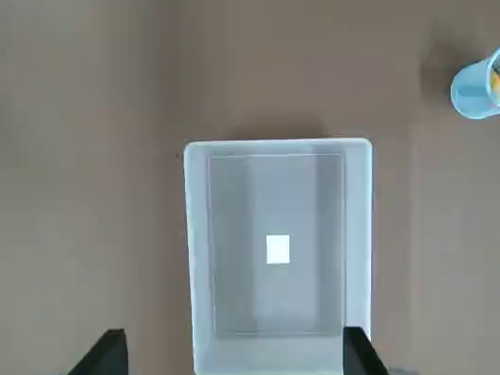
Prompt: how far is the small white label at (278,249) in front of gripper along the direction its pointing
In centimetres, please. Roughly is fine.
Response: In the gripper's forward direction, the gap from the tips to the small white label at (278,249) measures 42 cm.

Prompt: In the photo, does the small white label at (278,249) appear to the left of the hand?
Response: No

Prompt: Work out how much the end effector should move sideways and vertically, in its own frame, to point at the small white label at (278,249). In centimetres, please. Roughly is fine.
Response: To line the gripper up with the small white label at (278,249) in its own frame, it should move 4 cm to the right and 7 cm down.

